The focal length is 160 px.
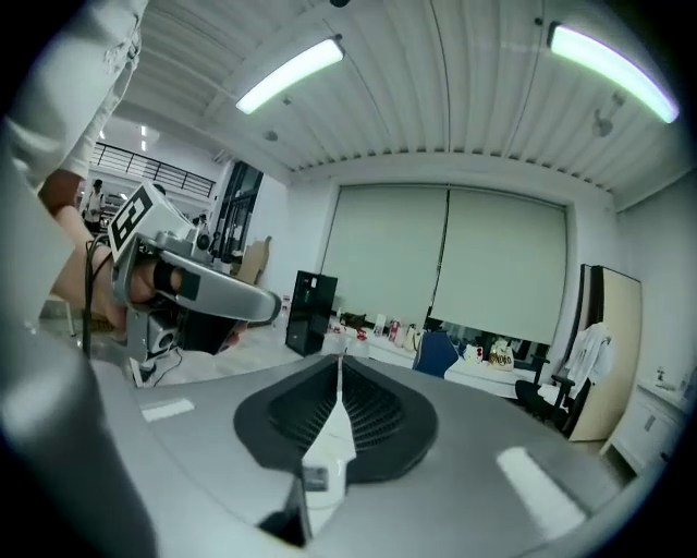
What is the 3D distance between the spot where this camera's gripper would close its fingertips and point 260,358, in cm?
216.2

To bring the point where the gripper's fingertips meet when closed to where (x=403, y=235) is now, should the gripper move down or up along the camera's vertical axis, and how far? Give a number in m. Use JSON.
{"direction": "up", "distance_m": 0.612}

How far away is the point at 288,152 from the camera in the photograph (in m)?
2.41

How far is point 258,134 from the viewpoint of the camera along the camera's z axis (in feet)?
6.36

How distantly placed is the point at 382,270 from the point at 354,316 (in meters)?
0.81

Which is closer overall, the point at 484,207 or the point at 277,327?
the point at 484,207

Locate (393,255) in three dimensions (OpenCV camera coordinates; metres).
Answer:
(0.716, -0.276, 2.324)

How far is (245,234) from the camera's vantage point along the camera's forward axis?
4541mm

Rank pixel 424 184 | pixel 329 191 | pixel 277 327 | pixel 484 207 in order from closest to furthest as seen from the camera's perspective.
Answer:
pixel 484 207, pixel 424 184, pixel 277 327, pixel 329 191

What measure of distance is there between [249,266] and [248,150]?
2.43 m

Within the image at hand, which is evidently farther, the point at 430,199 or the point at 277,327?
the point at 277,327

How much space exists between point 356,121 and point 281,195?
236.3 cm

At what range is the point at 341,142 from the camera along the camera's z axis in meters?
2.02

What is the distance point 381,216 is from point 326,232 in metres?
0.99

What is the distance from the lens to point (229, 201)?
5.58 meters

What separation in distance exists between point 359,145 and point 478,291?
101.65 inches

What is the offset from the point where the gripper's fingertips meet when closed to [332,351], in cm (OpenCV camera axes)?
(-13.4, 86.8, 174.8)

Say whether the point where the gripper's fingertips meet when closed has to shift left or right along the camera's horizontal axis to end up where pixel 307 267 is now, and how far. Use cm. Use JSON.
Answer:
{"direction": "left", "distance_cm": 64.5}

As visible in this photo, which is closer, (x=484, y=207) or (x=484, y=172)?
(x=484, y=172)

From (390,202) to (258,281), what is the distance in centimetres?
315.3

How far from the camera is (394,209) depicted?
234.7 cm

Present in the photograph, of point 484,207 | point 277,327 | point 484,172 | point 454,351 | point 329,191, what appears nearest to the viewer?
point 454,351

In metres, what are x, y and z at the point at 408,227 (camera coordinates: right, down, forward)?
(0.933, -0.685, 2.237)

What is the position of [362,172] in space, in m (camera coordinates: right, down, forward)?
(0.281, -1.620, 2.363)

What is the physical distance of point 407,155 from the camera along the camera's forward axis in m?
1.97

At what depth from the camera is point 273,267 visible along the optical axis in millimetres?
3277

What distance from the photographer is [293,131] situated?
188.1 centimetres
